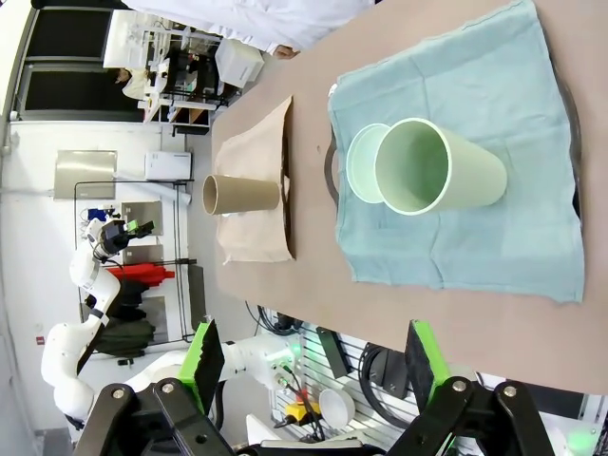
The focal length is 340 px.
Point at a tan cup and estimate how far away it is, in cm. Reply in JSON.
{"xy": [226, 195], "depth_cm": 68.5}
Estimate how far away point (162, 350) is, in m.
4.009
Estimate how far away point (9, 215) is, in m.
2.976
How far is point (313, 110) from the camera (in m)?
0.662
